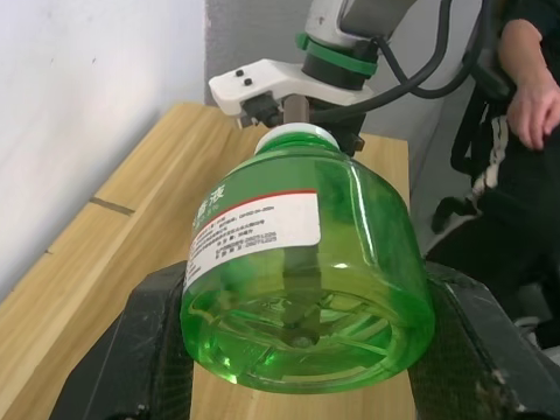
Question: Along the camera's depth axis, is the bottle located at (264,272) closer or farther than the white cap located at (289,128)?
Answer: closer

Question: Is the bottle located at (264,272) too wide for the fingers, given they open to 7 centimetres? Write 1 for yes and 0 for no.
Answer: 0

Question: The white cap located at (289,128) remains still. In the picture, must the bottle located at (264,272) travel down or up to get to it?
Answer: up

